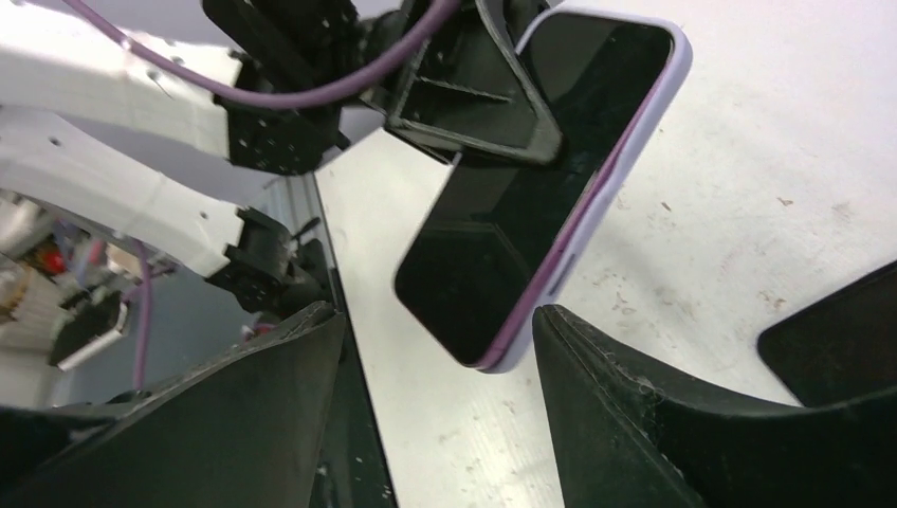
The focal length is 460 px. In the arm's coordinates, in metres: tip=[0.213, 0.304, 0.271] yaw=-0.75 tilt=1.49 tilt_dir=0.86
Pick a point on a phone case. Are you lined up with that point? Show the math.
Phone case: pixel (512, 341)
Spot straight below the gripper: (478, 348)
Offset right in the image ≈ 0.014 m
Offset up in the image ≈ -0.001 m
Image right, in the arm's axes = (cos(yaw), sin(yaw)) = (cos(-0.75), sin(-0.75)) = (0.732, -0.682)
Image up, in the arm's axes = (-sin(yaw), cos(yaw)) = (0.682, 0.732)
Move = offset right · image right + offset up · image up = 0.014 · (0.732, -0.682) + (-0.001) · (0.682, 0.732) = (0.010, -0.010) m
Goal = tip + move = (0.213, 0.304) + (0.010, -0.010) = (0.223, 0.294) m
Length of the move = √(0.010² + (-0.010)²) = 0.014 m
Lined up (within 0.02 m)? 0.014 < 0.02, so yes
